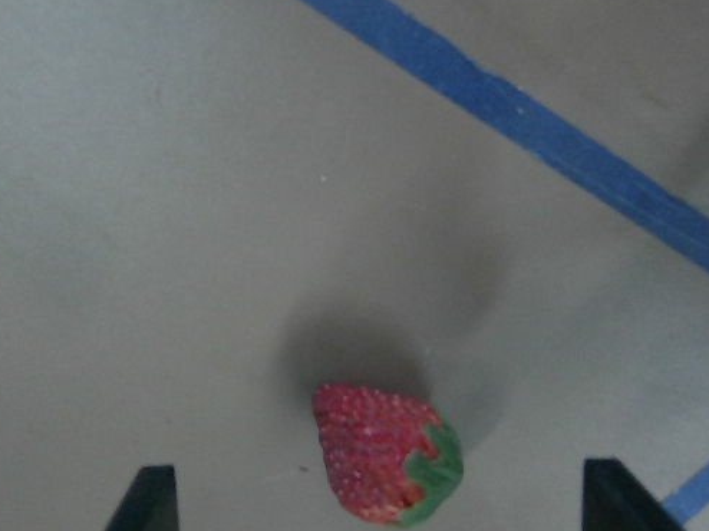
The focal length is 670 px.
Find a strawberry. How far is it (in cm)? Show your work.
Position in the image: (391, 451)
Opposite edges: (322, 448), (461, 468)
Apparent size = sqrt((461 - 322)**2 + (468 - 448)**2) = 140 px
True size ~ 3.3 cm
Distance from the camera = focal length * true size / apparent size = 670 * 3.3 / 140 = 15.8 cm
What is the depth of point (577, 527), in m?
0.186
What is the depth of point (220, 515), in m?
0.191
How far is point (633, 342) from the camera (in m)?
0.162
